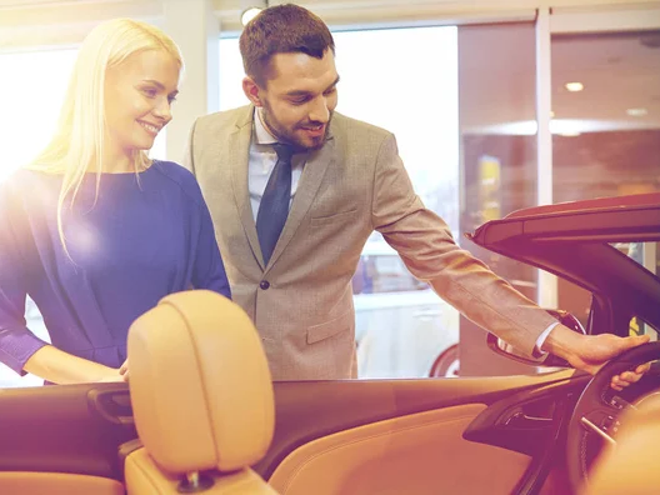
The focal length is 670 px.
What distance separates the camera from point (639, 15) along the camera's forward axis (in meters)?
4.04

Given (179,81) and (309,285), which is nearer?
(179,81)

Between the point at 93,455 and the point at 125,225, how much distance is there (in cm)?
42

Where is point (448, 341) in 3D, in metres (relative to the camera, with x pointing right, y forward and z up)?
(0.84, 4.74, -0.67)

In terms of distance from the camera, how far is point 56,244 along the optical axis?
47.2 inches

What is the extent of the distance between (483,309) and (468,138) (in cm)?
337

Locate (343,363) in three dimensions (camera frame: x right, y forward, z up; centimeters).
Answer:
(3, 165, -29)

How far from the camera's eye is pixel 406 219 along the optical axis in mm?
1573

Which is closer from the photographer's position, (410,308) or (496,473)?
(496,473)

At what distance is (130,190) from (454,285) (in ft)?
2.31

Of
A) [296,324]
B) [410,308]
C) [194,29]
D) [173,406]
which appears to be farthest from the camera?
[410,308]

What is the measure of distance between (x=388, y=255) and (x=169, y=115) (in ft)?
12.0

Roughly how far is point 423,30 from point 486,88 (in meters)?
0.61

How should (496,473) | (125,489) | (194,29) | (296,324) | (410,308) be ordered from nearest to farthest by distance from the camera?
(125,489)
(496,473)
(296,324)
(194,29)
(410,308)

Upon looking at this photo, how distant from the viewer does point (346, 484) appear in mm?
1254

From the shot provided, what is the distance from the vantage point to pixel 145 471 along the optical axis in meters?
0.83

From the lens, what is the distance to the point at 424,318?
4.74 meters

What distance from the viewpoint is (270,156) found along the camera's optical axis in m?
1.68

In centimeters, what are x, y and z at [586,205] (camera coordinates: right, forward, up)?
(39, 101, 6)

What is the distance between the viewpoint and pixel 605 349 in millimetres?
1141

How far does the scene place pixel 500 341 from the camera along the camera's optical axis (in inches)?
54.7

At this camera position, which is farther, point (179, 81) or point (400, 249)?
point (400, 249)

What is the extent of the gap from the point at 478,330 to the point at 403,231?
3175 millimetres
